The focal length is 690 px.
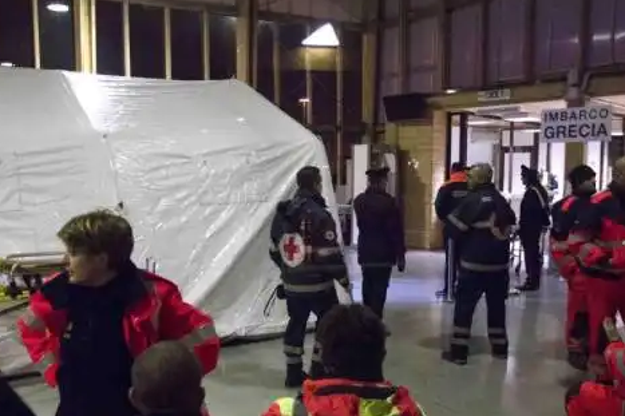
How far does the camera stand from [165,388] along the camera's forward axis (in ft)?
4.96

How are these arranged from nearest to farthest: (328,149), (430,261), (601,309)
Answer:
1. (601,309)
2. (430,261)
3. (328,149)

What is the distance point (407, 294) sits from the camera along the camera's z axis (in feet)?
26.3

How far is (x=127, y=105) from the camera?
237 inches

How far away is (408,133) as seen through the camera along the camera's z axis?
12.6 meters

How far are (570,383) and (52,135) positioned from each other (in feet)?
13.6

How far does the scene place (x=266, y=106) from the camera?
22.7ft

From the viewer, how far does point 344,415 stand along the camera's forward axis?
1.67 metres

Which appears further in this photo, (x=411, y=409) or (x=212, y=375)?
(x=212, y=375)

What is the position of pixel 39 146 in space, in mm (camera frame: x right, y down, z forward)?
(-2044, -461, 5076)

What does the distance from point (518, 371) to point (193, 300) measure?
2.47m

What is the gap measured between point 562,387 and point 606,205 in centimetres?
123

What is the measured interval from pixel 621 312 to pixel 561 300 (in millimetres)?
3125

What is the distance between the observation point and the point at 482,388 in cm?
464

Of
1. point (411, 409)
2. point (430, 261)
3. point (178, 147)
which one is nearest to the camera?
point (411, 409)

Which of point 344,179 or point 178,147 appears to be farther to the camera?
point 344,179

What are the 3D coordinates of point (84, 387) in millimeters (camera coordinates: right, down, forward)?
(-672, 530, 1982)

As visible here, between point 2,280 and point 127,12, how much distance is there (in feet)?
23.1

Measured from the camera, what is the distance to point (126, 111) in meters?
5.91

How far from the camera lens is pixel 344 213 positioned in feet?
37.8

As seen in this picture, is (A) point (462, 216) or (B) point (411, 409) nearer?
(B) point (411, 409)

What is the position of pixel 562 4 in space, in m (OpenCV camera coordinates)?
(3.56, -2.90, 10.38)

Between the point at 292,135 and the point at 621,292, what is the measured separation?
301 centimetres
